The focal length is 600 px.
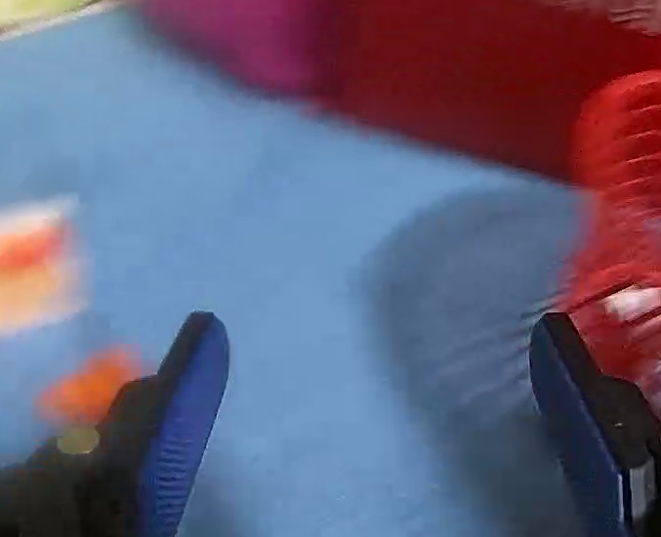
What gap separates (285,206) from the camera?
40.7 centimetres

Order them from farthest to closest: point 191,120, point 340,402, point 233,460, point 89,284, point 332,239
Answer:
point 191,120 → point 332,239 → point 89,284 → point 340,402 → point 233,460

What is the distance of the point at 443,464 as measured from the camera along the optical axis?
0.280 meters

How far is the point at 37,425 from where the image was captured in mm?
278

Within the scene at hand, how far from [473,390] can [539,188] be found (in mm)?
194

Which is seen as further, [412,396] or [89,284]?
[89,284]

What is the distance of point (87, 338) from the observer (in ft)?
1.037

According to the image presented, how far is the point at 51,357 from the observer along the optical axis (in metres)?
0.307

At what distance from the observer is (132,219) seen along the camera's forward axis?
1.265ft

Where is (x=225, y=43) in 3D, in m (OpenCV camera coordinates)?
(-0.095, -0.195, 0.495)

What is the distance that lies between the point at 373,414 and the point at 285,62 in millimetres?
303

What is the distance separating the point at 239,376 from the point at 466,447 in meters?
0.121

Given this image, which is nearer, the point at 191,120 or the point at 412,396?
the point at 412,396

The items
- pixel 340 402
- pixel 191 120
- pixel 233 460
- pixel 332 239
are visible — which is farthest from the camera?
pixel 191 120

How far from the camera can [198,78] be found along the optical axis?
21.05 inches

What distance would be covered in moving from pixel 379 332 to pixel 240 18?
0.974 feet

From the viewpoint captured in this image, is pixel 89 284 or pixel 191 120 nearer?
pixel 89 284

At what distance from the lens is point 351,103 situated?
1.470 feet

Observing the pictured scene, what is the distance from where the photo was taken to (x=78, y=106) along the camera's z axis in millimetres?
488

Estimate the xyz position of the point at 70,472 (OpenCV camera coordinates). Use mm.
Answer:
(-37, 30, 76)

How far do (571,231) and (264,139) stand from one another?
0.245 m

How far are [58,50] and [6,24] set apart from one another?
17.8 centimetres

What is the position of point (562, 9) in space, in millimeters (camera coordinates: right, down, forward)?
(135, -148, 306)
